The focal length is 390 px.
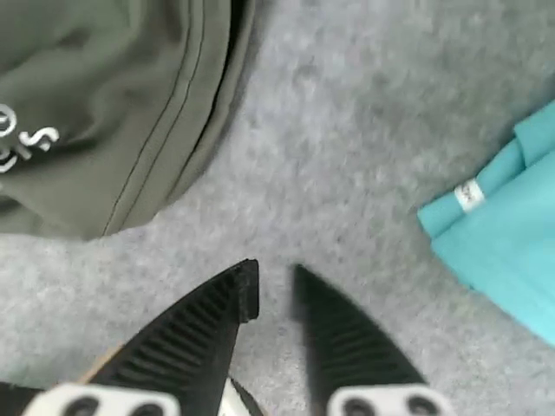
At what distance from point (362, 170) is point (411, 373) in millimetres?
110

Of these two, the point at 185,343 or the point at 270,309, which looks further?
the point at 270,309

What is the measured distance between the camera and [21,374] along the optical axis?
255mm

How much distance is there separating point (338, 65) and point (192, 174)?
8.2 cm

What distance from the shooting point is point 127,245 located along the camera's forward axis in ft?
0.670

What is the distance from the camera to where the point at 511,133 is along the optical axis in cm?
16.9

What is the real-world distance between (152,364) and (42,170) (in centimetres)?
13.6

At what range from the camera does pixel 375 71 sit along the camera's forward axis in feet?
0.525

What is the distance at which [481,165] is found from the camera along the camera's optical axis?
176 millimetres

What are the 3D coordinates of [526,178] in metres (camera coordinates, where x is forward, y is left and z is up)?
(0.159, -0.098, 0.012)

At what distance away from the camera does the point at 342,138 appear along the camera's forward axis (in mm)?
173

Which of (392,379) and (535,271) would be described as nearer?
(392,379)

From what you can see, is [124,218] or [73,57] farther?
[124,218]

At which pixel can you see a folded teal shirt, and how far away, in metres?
[503, 251], 0.168 metres

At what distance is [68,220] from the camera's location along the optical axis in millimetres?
193

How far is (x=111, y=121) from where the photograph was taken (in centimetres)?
17.4

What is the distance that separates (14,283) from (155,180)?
0.365 ft

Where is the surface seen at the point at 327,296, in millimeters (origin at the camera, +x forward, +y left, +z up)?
(113, -12, -26)
